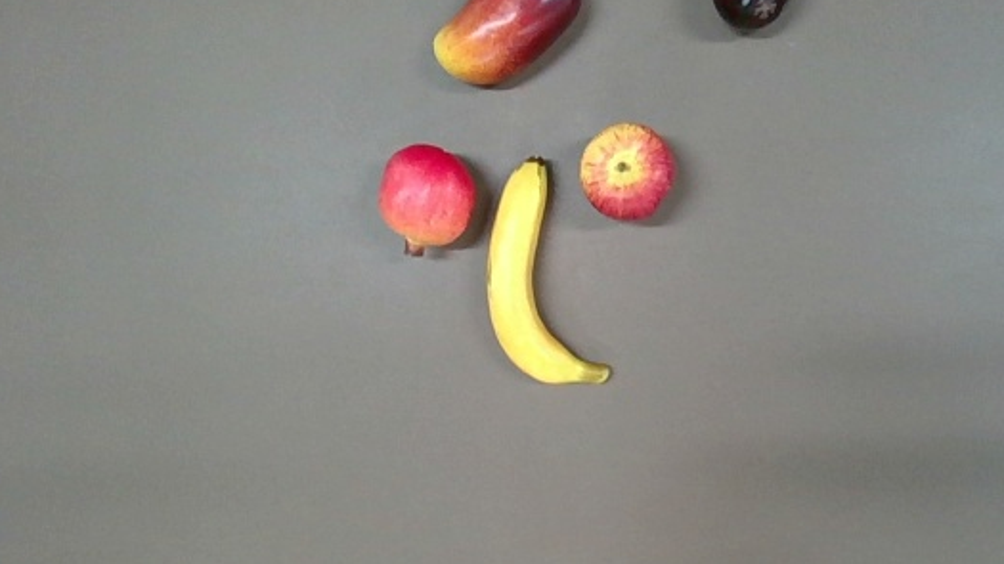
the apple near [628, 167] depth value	21.7 inches
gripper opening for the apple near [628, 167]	2.8 inches
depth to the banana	24.0 inches
